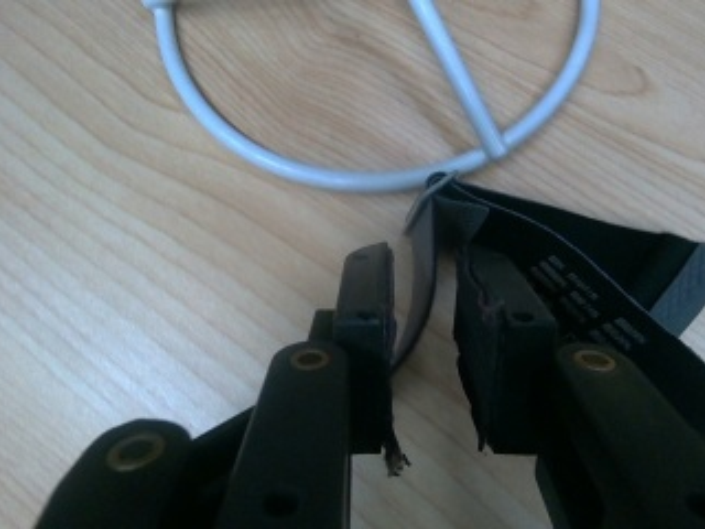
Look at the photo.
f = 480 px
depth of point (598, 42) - 14.4 centimetres
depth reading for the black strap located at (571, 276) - 9.4 centimetres
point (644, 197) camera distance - 13.5 centimetres
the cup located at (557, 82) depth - not in the image
